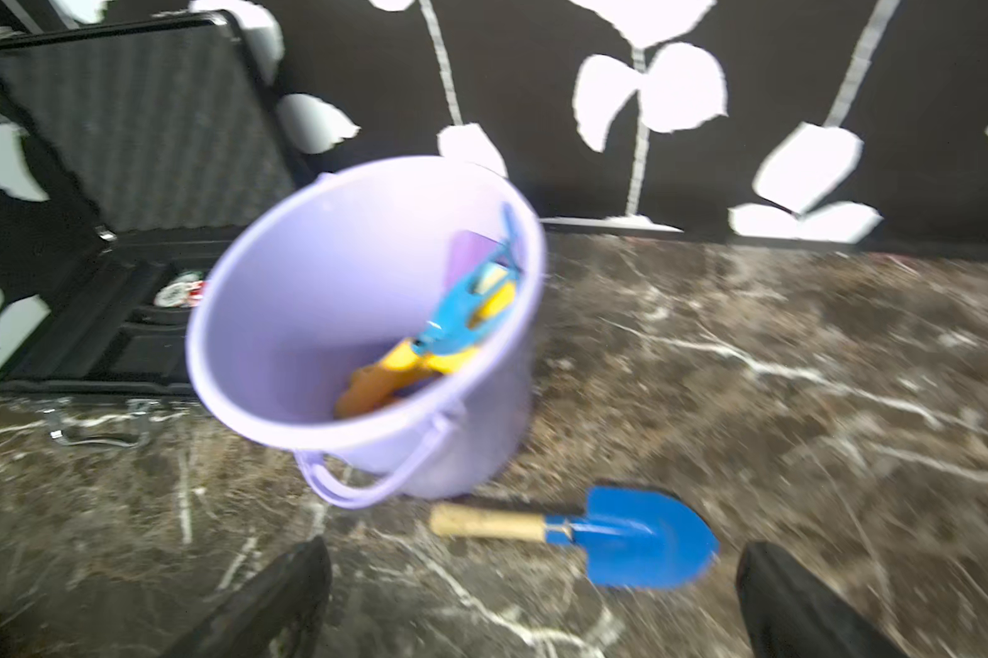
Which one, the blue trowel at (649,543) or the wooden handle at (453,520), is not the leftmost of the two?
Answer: the blue trowel
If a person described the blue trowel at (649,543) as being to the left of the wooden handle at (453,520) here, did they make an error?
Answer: yes
